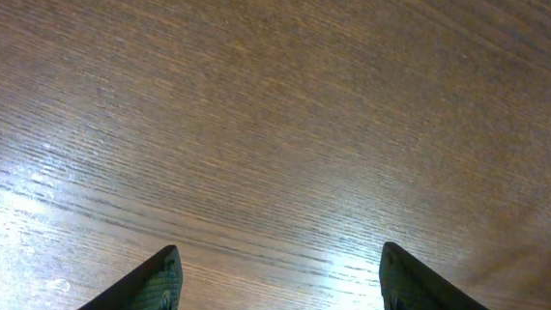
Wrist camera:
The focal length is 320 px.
depth at the point at column 473, row 225: 7.5 inches.
depth at the point at column 161, row 245: 7.5 inches.
depth at the point at column 169, row 25: 5.7 inches.
depth at the point at column 368, row 151: 6.7 inches.
depth at the point at column 487, row 253: 7.8 inches.
depth at the point at column 47, row 24: 5.6 inches.
